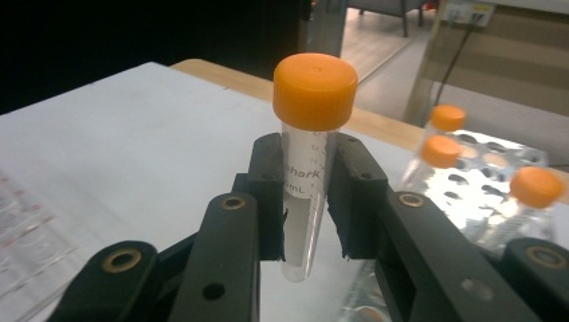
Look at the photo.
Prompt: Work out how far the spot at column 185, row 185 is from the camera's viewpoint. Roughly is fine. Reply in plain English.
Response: The range from the camera to the spot at column 185, row 185 is 32 centimetres.

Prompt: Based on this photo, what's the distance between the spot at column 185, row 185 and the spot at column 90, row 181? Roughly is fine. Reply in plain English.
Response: The spot at column 90, row 181 lies at a distance from the spot at column 185, row 185 of about 11 centimetres.

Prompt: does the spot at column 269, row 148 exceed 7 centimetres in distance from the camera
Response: Yes.

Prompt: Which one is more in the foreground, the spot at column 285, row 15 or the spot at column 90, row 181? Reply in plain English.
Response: Between the spot at column 285, row 15 and the spot at column 90, row 181, the one more in the foreground is the spot at column 90, row 181.

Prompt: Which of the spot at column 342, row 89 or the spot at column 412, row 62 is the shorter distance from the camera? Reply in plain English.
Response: Of the spot at column 412, row 62 and the spot at column 342, row 89, the one nearer the lens is the spot at column 342, row 89.

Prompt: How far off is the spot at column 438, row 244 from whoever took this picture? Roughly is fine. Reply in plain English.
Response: In camera coordinates, the spot at column 438, row 244 has a depth of 6 centimetres.

